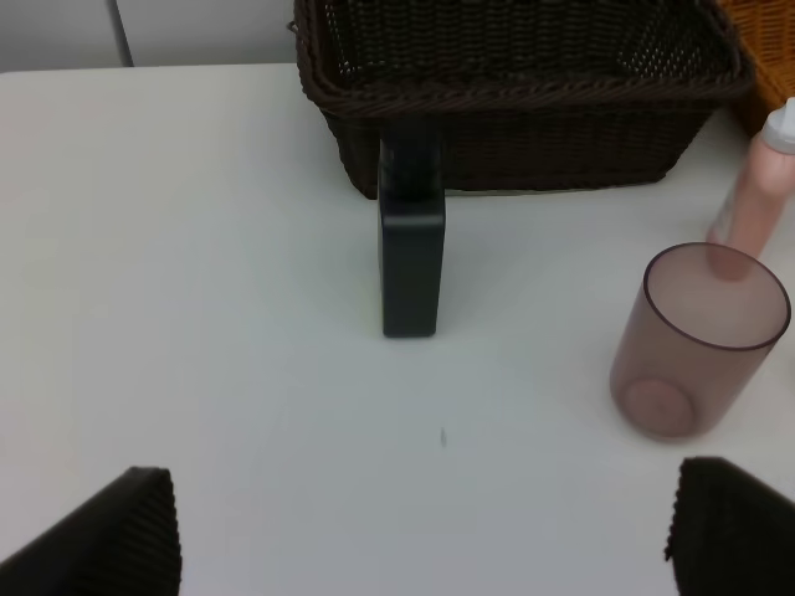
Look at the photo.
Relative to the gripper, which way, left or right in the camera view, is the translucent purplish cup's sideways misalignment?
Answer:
Right
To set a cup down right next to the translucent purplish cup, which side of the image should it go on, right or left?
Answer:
Right
